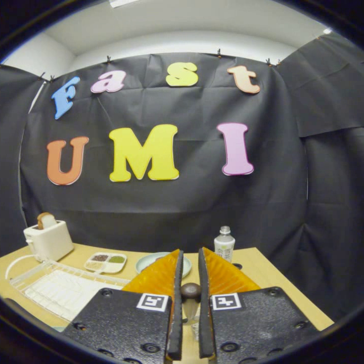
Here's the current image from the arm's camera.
Input: Could you estimate how far the small bottle at x=224, y=243 is from the camera?
A) 277.4 centimeters
B) 77.6 centimeters
C) 146.7 centimeters
D) 41.0 centimeters
Output: D
Input: Which is at a greater distance from the camera, the wooden table at x=268, y=283 or the small divided tray at x=106, y=261?
A) the small divided tray
B) the wooden table
Output: A
Input: Of the two, the surface at x=287, y=254 and the surface at x=272, y=276, which is closest to the camera?
A) the surface at x=287, y=254
B) the surface at x=272, y=276
Output: B
Input: Give the depth of the surface at x=67, y=256 relative to the camera.
A) 52.1 centimeters
B) 100.5 centimeters
C) 194.0 centimeters
Output: A
Input: What distance is there between the wooden table at x=268, y=283 and the small bottle at x=224, y=243?
A) 43.7 centimeters
B) 22.4 centimeters
Output: B
Input: I'd like the distance from the camera to the surface at x=267, y=83.
A) 35.6 centimeters
B) 319.7 centimeters
C) 74.0 centimeters
D) 153.8 centimeters
Output: C
Input: what depth is the surface at x=135, y=163 at
A) 77.2 centimeters
B) 164.2 centimeters
C) 36.3 centimeters
Output: A
